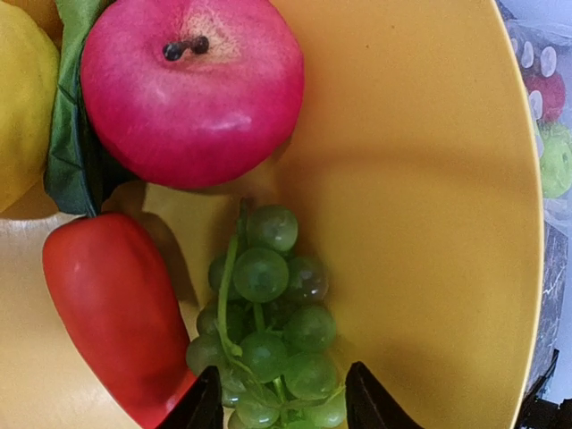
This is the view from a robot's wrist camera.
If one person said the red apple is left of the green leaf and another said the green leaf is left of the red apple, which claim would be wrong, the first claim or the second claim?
the first claim
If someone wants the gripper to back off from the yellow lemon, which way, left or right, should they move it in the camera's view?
right
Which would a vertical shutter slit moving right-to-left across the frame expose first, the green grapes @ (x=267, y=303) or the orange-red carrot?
the green grapes
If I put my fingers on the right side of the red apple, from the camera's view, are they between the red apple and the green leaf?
no
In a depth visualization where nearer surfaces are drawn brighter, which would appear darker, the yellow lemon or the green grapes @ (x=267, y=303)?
the green grapes
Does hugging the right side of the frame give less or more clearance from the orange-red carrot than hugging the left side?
more
